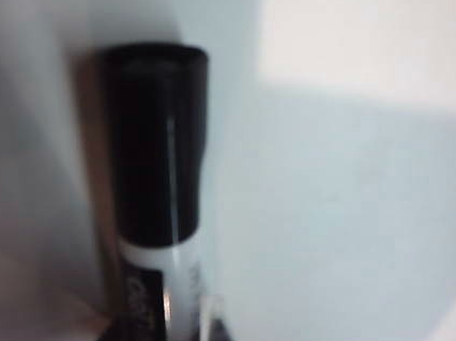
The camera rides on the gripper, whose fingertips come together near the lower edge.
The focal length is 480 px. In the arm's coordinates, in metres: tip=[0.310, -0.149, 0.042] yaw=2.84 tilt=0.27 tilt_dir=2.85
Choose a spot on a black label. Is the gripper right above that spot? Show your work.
Black label: at (143, 284)
Spot straight below the gripper: (168, 336)
Gap right in the picture ≈ -0.004 m
Gap up in the picture ≈ 0.016 m
Picture right, in the arm's axes = (cos(yaw), sin(yaw)) = (cos(2.84), sin(2.84)) = (-0.955, 0.297)
Picture up, in the arm's axes = (-sin(yaw), cos(yaw)) = (-0.297, -0.955)
Move = gap right × picture right + gap up × picture up = -0.004 × (-0.955, 0.297) + 0.016 × (-0.297, -0.955) = (-0.001, -0.016) m
Target = tip + move = (0.310, -0.149) + (-0.001, -0.016) = (0.309, -0.165) m
Distance to move = √((-0.001)² + (-0.016)²) = 0.016 m
Lined up (within 0.02 m)? 0.016 < 0.02, so yes
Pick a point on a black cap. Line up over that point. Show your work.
Black cap: at (153, 81)
Spot straight below the gripper: (168, 336)
Gap right in the picture ≈ -0.001 m
Gap up in the picture ≈ 0.053 m
Picture right, in the arm's axes = (cos(yaw), sin(yaw)) = (cos(2.84), sin(2.84)) = (-0.955, 0.297)
Picture up, in the arm's axes = (-sin(yaw), cos(yaw)) = (-0.297, -0.955)
Move = gap right × picture right + gap up × picture up = -0.001 × (-0.955, 0.297) + 0.053 × (-0.297, -0.955) = (-0.015, -0.051) m
Target = tip + move = (0.310, -0.149) + (-0.015, -0.051) = (0.295, -0.200) m
Distance to move = √((-0.015)² + (-0.051)²) = 0.053 m
Lined up already (within 0.02 m)? 0.053 ≥ 0.02, so no
